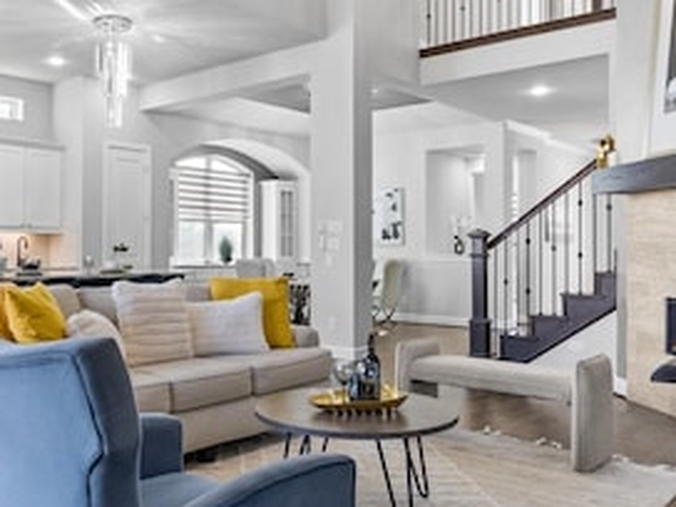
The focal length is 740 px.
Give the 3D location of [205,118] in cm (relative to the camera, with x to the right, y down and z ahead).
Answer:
(-191, -191, 1020)

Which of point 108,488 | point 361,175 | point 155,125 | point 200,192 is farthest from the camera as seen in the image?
point 200,192

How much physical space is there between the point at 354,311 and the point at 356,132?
1749 mm

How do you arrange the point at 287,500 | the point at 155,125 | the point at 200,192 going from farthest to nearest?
the point at 200,192 > the point at 155,125 > the point at 287,500

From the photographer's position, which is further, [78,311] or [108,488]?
[78,311]

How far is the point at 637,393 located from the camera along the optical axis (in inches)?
224

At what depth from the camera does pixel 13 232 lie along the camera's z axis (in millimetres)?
8284

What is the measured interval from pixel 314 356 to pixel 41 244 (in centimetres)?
547

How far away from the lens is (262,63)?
7972mm

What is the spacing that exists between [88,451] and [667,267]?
481 cm

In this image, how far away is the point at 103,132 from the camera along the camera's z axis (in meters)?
8.73

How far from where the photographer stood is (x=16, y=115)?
8399 millimetres

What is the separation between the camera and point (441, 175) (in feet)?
37.2

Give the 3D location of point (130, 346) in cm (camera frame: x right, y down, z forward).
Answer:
(-119, 53, 405)

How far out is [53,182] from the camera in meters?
8.52

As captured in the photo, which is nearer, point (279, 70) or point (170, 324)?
point (170, 324)

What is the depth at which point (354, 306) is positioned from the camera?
739cm

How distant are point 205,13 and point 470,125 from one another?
198 inches

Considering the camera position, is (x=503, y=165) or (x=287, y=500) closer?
(x=287, y=500)

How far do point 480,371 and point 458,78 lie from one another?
14.3ft

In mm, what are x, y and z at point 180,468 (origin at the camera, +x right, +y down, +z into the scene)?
(-497, 664, 2237)

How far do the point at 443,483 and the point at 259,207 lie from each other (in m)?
9.15

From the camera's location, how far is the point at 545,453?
4.20 m
